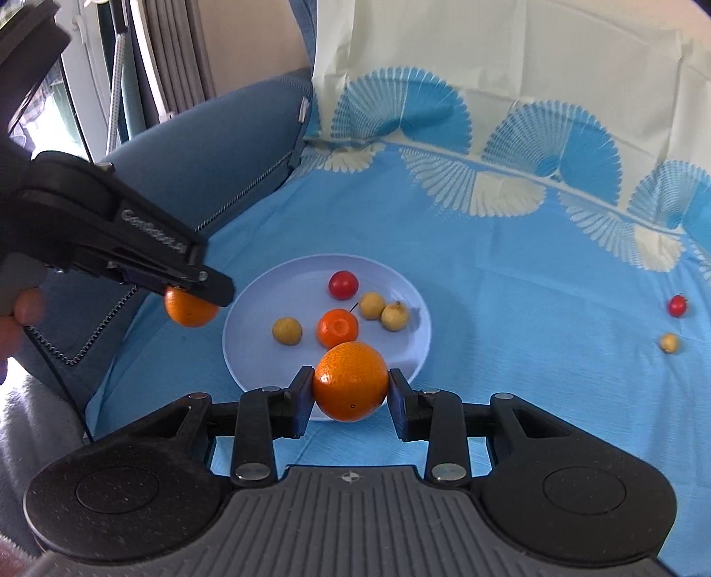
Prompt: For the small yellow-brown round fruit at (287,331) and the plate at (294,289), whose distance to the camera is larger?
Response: The plate sits farther back.

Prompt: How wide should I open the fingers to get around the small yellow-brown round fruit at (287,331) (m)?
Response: That'd be about 0.029 m.

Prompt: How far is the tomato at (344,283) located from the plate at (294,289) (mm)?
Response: Roughly 55 mm in a straight line.

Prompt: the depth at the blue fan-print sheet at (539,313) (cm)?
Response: Maybe 32.4 cm.

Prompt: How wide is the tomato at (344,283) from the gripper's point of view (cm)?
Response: About 3.0 cm.

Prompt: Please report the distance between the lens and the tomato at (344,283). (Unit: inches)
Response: Somewhere near 13.4 in.

